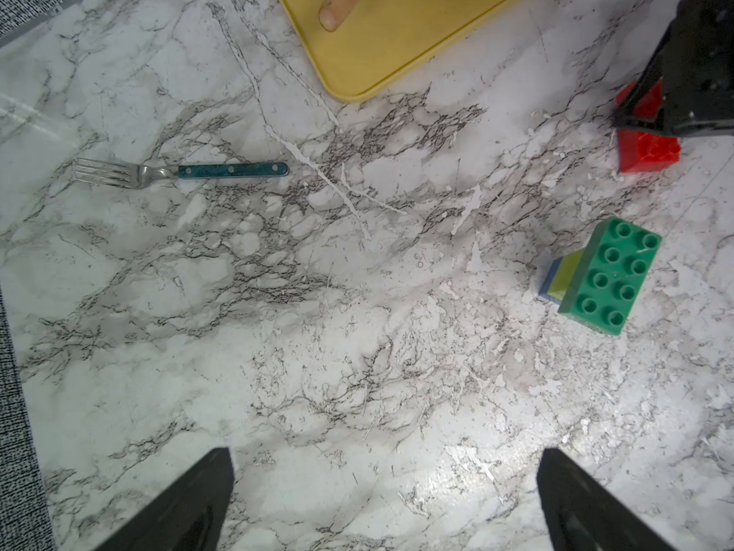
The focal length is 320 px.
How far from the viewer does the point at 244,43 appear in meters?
0.33

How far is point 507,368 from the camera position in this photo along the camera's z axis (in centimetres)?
26.0

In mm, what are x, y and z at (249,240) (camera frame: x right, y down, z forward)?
(-113, -31, 313)

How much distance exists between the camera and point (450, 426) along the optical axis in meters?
0.26

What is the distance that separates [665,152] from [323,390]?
326mm

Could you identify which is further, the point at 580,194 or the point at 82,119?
the point at 82,119

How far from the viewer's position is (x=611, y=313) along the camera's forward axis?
18.0 cm

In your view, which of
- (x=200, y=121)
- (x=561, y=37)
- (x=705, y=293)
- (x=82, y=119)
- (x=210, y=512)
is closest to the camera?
(x=210, y=512)

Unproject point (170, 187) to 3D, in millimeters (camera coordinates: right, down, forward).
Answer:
(-200, -83, 333)

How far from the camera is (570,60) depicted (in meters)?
0.28

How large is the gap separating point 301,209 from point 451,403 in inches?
8.39

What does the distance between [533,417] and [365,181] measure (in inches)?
9.45

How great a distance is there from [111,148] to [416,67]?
326mm

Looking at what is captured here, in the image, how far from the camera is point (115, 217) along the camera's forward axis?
0.34 meters

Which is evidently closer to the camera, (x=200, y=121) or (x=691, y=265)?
(x=691, y=265)

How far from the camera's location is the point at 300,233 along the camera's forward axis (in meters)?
0.30

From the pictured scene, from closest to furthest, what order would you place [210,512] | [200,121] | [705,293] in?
[210,512] → [705,293] → [200,121]

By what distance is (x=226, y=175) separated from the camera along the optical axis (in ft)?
1.03

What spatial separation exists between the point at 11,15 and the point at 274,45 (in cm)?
33.1

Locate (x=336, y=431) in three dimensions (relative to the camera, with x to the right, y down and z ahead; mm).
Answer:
(-27, 131, 281)

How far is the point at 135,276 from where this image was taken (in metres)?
0.33

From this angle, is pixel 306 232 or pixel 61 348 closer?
pixel 306 232

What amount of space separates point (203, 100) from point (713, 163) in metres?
0.46
